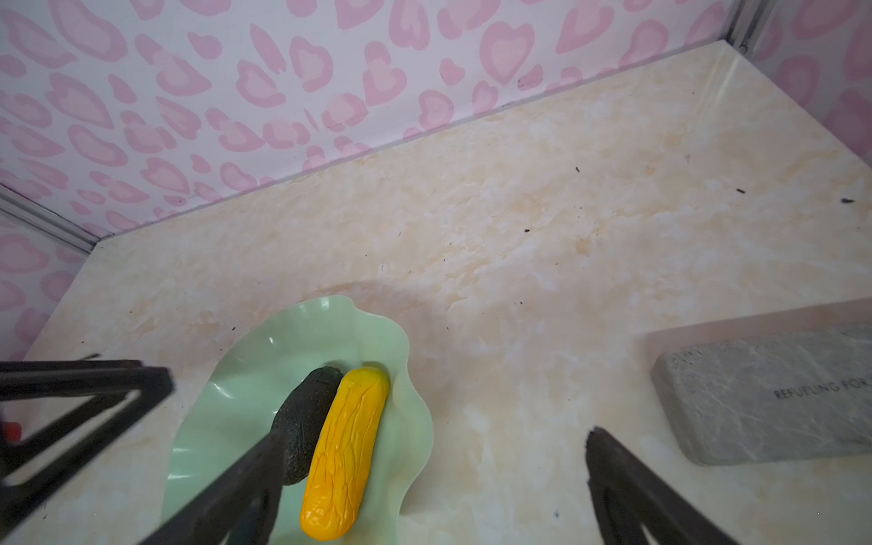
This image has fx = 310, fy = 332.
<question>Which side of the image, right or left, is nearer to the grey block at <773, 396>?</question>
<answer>right</answer>
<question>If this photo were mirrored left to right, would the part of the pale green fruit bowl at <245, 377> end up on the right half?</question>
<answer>yes</answer>
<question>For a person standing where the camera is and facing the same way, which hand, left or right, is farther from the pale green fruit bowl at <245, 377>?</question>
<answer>right</answer>
